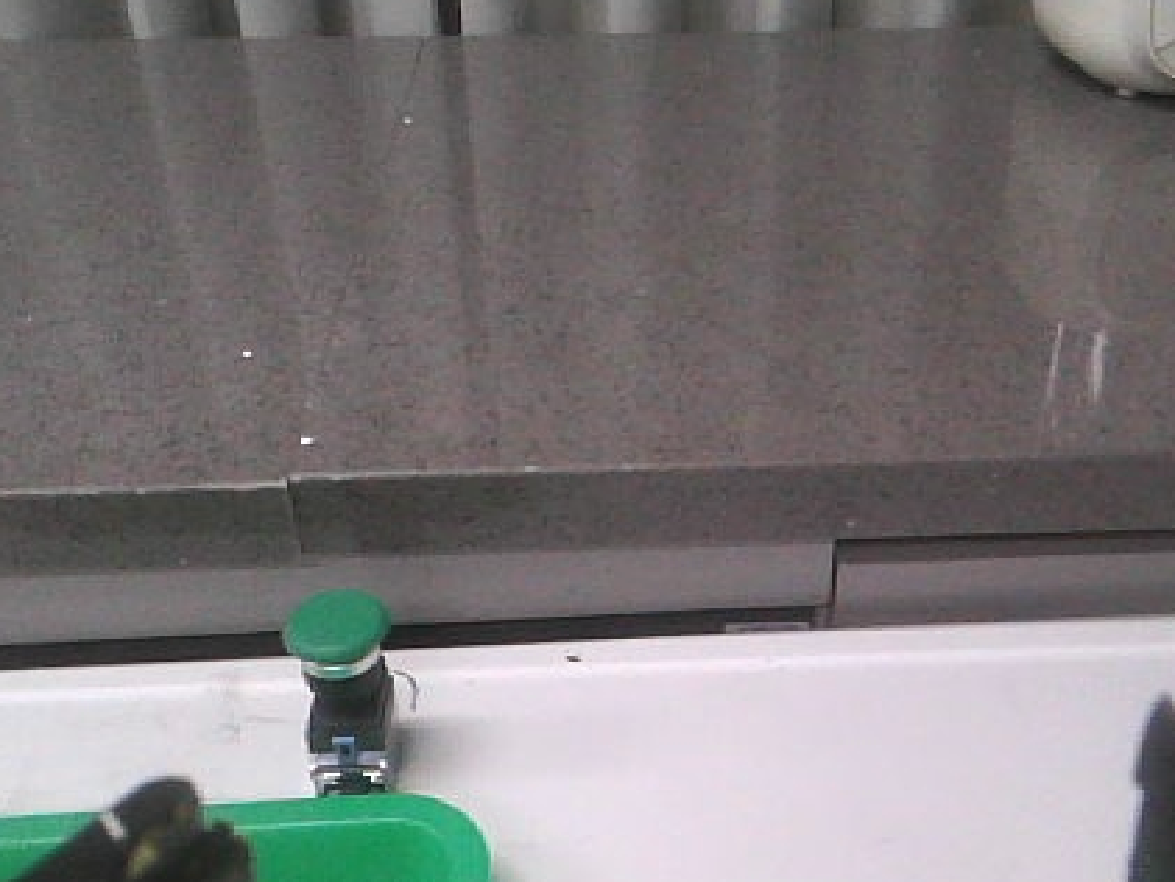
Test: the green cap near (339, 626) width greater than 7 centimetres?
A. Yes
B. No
B
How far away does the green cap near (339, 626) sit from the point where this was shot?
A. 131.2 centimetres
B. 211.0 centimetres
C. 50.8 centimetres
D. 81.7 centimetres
C
